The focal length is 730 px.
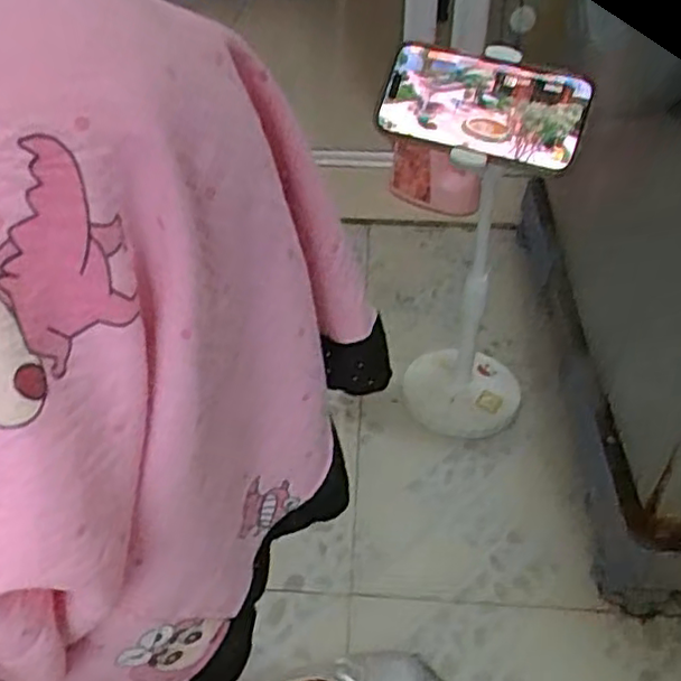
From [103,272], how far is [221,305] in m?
0.047

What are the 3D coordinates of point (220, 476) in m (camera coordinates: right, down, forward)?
(-0.043, 0.048, 0.259)

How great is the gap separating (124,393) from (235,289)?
0.047 m

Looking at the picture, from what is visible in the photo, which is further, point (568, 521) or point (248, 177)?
point (568, 521)

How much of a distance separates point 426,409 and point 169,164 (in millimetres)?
588

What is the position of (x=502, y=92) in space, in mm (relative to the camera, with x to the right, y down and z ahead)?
(112, -172, 505)

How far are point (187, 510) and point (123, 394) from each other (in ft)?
0.212

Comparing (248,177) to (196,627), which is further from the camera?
(196,627)

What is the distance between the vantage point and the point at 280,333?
24.9 centimetres

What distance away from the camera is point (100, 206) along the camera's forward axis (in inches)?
6.91

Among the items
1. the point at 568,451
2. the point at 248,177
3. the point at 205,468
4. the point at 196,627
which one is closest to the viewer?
the point at 248,177

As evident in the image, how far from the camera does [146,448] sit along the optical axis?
0.718ft

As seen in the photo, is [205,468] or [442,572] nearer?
[205,468]

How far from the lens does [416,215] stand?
103.5 centimetres

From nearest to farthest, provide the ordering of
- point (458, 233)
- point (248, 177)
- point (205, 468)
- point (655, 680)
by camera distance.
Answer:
point (248, 177)
point (205, 468)
point (655, 680)
point (458, 233)

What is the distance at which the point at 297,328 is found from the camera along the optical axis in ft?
0.836

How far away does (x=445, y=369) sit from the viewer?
2.541 ft

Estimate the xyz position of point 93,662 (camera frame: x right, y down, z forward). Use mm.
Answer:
(-98, 128, 290)

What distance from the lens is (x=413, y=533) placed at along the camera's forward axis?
641 mm

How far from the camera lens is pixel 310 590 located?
601mm

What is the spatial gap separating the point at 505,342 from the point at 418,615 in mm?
366

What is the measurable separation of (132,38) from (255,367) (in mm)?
110

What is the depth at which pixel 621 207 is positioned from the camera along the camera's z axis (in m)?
0.906
